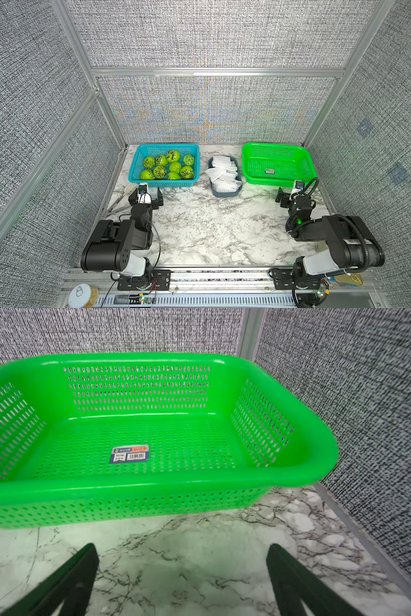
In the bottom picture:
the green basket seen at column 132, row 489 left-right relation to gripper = left
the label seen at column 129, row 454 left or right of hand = left
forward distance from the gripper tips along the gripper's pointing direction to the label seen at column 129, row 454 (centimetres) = 17.2
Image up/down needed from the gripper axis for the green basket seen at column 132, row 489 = up
